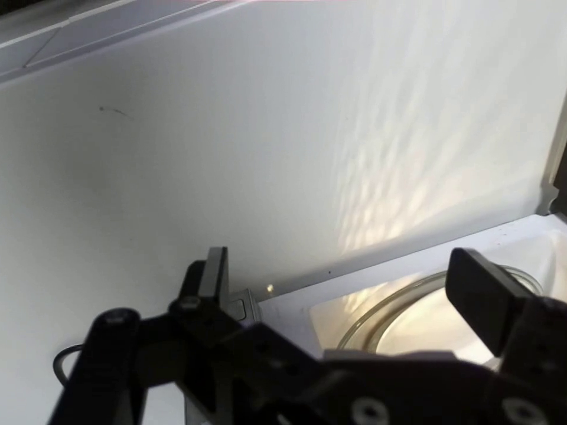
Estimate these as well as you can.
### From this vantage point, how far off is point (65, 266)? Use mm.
381 millimetres

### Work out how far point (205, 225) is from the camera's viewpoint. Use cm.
39.2 centimetres

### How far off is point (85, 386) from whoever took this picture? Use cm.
8.1 centimetres

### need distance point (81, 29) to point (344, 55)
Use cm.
19.9 centimetres

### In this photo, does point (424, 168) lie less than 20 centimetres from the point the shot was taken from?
No

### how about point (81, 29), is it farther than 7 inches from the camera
Yes

